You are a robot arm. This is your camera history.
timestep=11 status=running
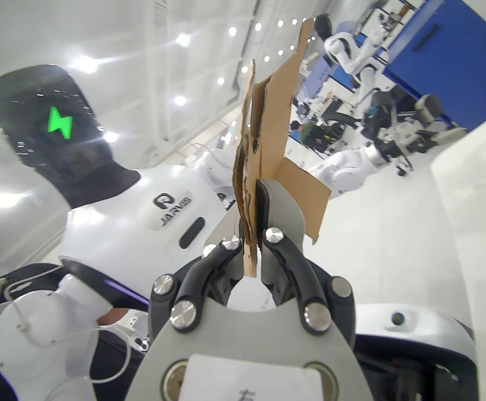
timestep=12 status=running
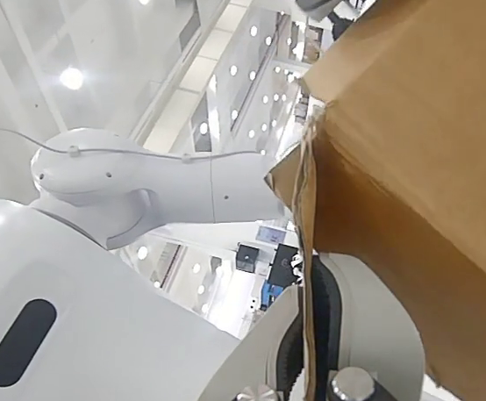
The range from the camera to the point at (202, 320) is 0.41 m.
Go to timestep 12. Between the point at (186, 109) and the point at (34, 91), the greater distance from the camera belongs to the point at (186, 109).
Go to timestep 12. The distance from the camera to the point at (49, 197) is 0.48 m.
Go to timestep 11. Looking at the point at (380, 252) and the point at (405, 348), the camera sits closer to the point at (405, 348).
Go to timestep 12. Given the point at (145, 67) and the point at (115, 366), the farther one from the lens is the point at (145, 67).
